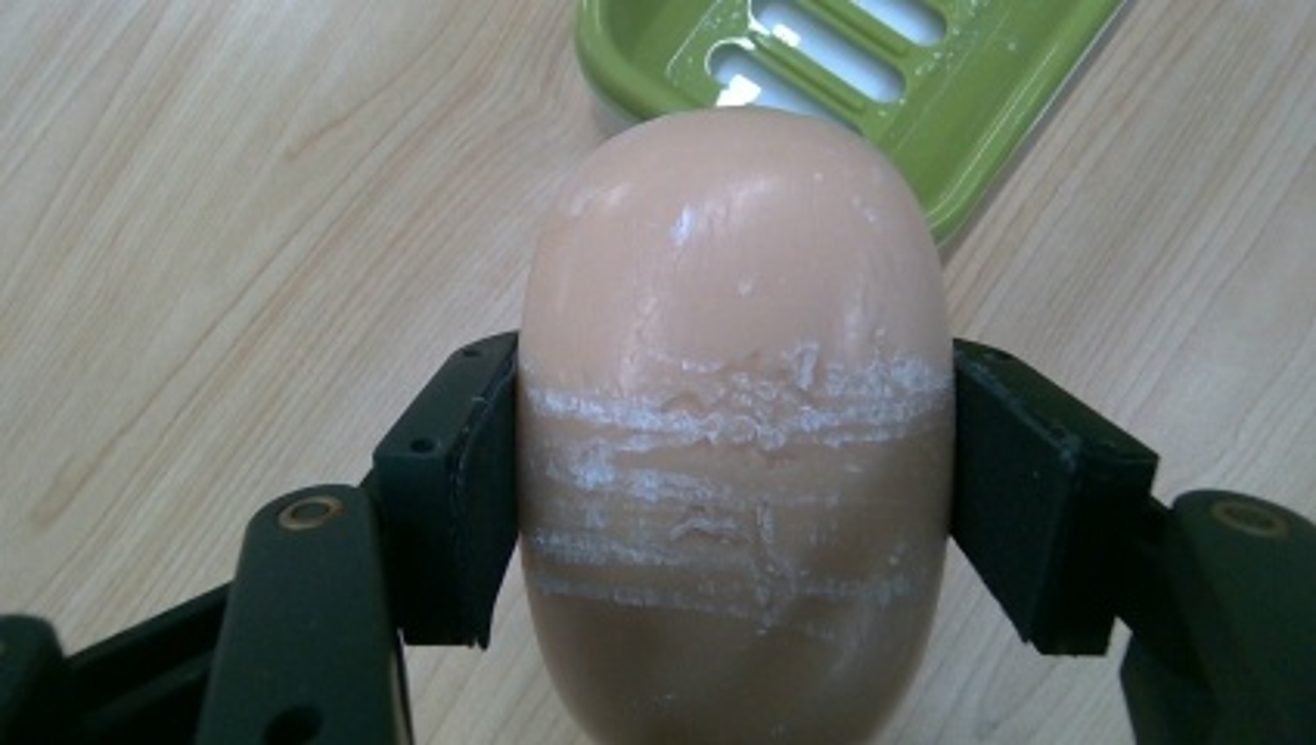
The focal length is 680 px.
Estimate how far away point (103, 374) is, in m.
0.18
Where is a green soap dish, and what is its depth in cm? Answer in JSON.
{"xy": [938, 72], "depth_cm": 15.9}
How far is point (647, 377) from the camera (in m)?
0.07
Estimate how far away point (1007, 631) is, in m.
0.16
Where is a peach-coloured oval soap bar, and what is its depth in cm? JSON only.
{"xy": [737, 395], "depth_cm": 7.1}
